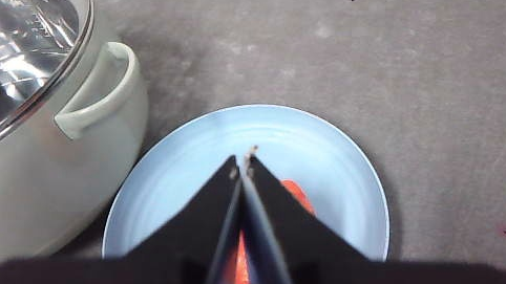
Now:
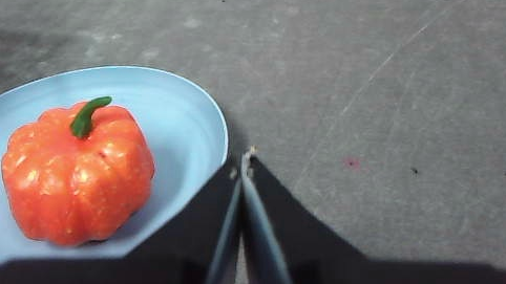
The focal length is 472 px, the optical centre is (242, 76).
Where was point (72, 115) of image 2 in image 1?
hidden
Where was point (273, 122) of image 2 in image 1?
[422, 171]
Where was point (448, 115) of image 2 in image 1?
out of view
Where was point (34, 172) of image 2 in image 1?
hidden
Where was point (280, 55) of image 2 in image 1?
[422, 81]
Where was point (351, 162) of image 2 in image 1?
[505, 231]
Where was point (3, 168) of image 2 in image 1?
hidden
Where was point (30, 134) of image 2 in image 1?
hidden
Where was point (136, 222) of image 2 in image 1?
hidden
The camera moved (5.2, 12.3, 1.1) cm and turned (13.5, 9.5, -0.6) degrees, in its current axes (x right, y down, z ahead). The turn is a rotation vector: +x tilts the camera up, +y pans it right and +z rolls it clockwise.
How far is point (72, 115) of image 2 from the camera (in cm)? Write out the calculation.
In image 1: hidden, so can't triangulate
Estimated depth ≈ 26.5 cm
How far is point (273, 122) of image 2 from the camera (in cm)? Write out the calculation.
In image 1: (422, 171)
Lens distortion: small
Corrected for the turn = (422, 171) rotated by (-13.5, -9.5, 0.6) degrees = (345, 289)
Disparity in y = 289 − 122 = 167 px
Pixels from centre = 289 − 76 = 213 px
Depth = (focal length × move down − pixels from centre × move ahead) ÷ disparity = (472 × 12.3 − 213 × 1.1) ÷ 167 = (5805.6 − 234.3) ÷ 167 = 5571.3 ÷ 167 = 33.4 cm
